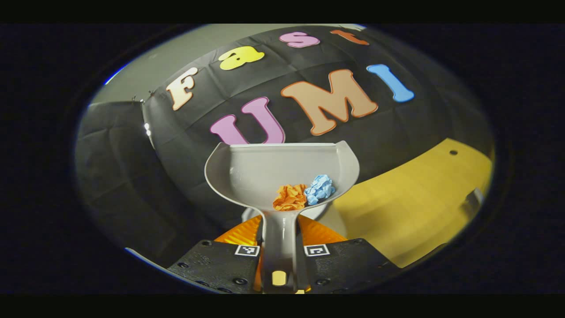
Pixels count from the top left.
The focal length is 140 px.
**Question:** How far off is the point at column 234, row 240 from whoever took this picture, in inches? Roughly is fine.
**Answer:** 3 inches

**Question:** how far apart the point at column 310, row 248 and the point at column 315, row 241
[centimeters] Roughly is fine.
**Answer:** 2 centimeters

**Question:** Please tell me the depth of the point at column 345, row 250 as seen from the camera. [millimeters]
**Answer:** 59 millimeters

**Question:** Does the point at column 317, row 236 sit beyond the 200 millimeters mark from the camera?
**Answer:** no

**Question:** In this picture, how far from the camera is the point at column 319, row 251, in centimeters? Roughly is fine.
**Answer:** 6 centimeters

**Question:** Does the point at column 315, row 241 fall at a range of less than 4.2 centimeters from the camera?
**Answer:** no

